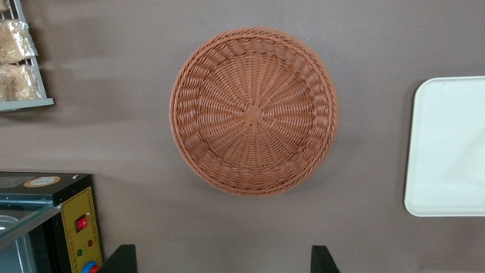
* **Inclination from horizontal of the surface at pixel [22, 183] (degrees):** 89 degrees
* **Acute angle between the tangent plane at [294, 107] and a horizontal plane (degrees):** 2 degrees
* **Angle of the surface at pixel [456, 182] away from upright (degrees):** 90 degrees
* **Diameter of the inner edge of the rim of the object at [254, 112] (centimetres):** 27.5 cm
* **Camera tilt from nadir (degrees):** 13 degrees
